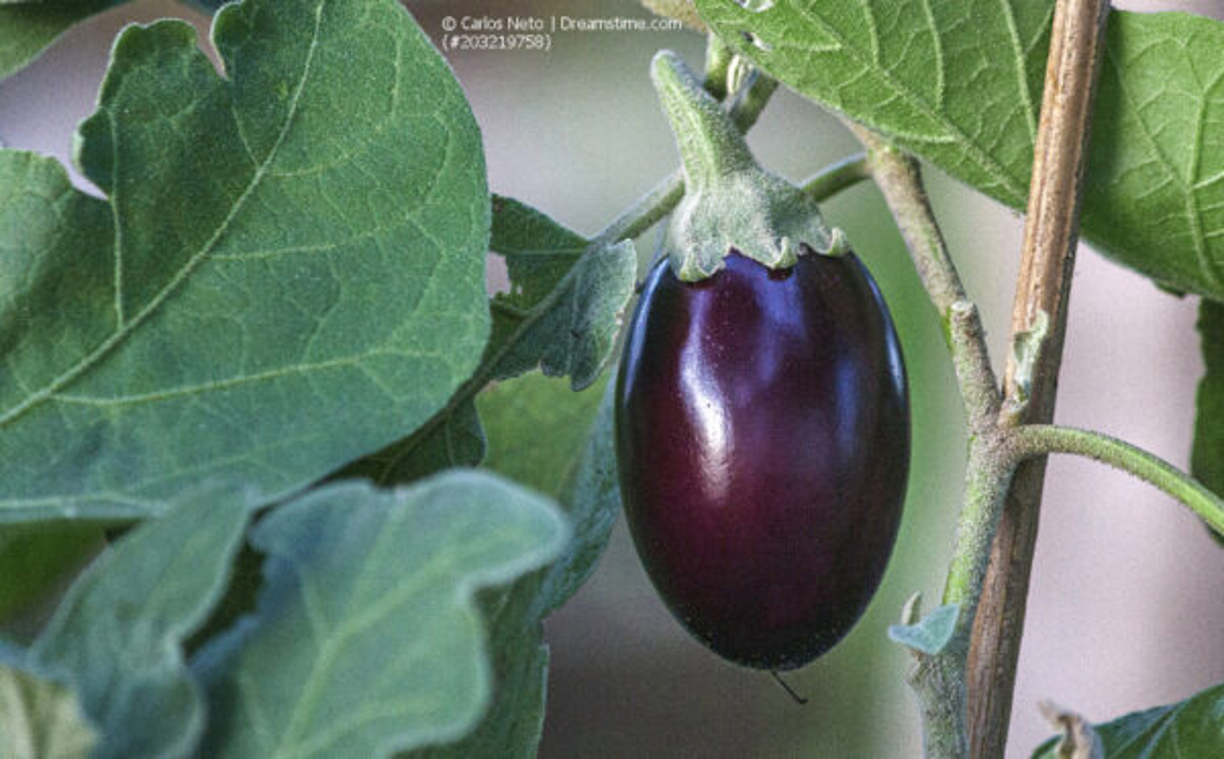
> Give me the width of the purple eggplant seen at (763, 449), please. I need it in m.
0.062 m
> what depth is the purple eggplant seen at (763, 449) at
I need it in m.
0.463 m
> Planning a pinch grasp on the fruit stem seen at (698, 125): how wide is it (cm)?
1.3 cm
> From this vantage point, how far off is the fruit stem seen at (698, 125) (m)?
0.509 m
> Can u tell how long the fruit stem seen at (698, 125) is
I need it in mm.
32 mm
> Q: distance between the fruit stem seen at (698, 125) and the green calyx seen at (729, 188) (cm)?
1.7 cm
